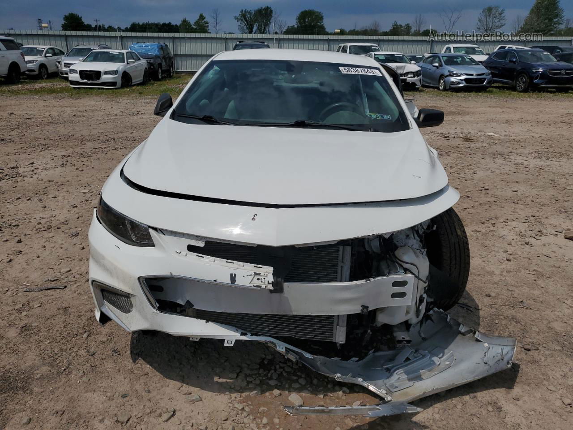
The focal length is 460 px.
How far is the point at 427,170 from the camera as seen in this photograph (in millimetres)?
2445

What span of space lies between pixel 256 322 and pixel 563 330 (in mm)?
1967

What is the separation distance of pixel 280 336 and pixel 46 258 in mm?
2237

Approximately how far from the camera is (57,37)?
27.0 m

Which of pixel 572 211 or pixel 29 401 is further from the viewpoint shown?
pixel 572 211

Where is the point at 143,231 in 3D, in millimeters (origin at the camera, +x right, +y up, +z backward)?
(-653, -76, -2104)

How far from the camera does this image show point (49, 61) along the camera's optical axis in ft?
62.7

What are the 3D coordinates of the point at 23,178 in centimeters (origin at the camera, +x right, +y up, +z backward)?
(-309, 43, -542)

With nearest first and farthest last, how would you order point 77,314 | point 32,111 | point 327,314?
point 327,314 < point 77,314 < point 32,111

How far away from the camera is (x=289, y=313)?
2025 mm

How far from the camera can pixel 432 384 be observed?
2174mm

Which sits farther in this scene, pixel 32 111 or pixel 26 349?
pixel 32 111

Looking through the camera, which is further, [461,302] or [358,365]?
[461,302]

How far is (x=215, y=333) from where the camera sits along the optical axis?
2.08 meters

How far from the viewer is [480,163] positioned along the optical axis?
6555mm

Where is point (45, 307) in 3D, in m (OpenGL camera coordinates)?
(-1.51, -0.58, -2.89)

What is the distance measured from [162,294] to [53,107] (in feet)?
34.7

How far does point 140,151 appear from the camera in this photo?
2.74m

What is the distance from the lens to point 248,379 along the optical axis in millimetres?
2352

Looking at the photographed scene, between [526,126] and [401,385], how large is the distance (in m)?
9.10

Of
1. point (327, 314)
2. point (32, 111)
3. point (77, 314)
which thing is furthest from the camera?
point (32, 111)

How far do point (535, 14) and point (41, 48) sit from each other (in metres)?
56.5

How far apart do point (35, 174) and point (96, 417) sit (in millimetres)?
4333
